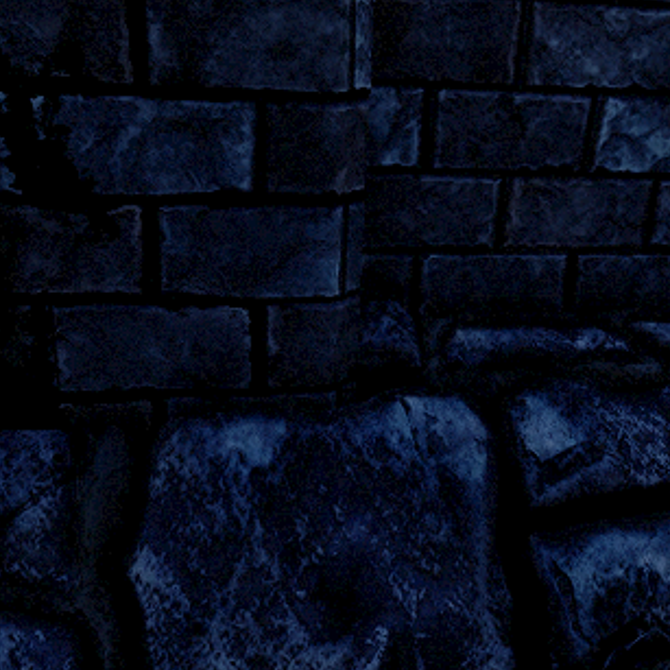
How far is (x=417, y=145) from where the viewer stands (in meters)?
1.48

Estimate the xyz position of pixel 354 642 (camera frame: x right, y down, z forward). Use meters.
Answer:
(0.04, 0.50, 1.25)

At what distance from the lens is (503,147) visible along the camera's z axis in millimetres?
1493

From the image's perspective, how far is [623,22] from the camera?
1.39 metres

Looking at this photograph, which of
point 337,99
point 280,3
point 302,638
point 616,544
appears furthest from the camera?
point 616,544

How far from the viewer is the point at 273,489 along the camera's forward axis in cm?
130

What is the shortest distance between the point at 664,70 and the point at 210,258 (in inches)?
42.2

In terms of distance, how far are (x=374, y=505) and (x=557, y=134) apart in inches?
34.7

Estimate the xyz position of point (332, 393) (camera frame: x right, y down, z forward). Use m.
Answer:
(0.00, 0.11, 1.40)

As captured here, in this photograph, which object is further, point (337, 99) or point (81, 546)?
point (81, 546)

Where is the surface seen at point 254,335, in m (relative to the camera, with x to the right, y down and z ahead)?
(-0.15, -0.01, 1.32)

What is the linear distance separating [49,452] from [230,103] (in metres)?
0.70

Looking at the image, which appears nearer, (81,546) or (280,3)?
(280,3)

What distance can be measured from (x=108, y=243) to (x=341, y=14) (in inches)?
21.9

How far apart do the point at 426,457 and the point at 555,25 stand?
36.7 inches

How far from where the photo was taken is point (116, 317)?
1.28 m

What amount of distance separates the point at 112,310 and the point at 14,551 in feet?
1.37

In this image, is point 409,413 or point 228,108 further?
point 409,413

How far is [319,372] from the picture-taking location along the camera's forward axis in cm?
137

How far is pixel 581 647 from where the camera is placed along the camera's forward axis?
1311 mm

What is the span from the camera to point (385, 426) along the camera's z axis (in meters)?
1.38

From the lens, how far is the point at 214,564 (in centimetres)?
124

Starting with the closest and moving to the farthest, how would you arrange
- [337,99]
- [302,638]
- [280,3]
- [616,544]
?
[280,3] → [337,99] → [302,638] → [616,544]
